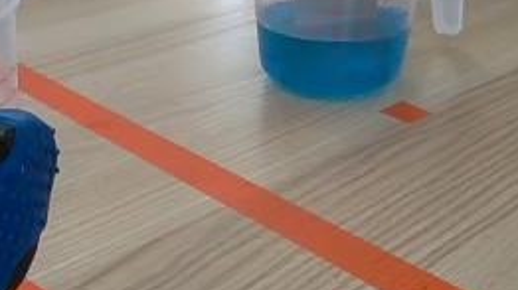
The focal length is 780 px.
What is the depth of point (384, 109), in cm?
38.9
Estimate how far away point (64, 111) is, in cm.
38.4
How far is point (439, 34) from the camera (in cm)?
49.1
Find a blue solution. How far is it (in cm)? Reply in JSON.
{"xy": [352, 66], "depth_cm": 38.3}
